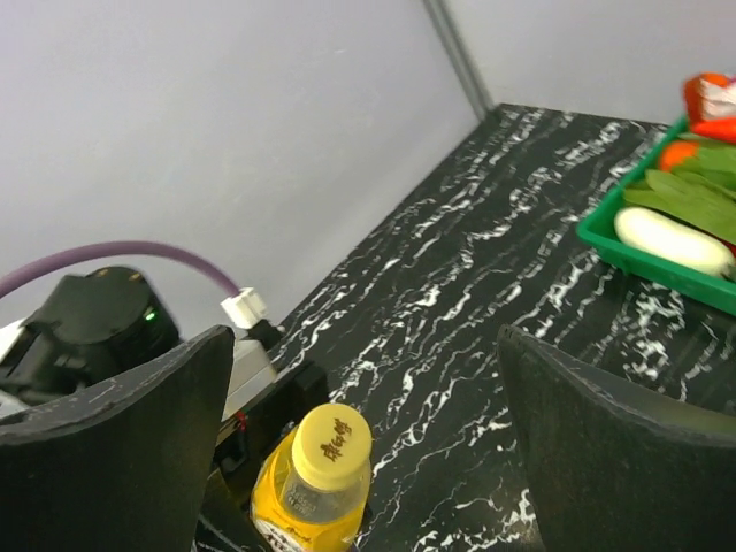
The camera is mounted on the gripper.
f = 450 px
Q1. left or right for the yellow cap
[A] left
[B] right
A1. A

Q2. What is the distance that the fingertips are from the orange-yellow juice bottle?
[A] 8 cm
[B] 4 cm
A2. A

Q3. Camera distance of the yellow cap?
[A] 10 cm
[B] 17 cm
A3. B

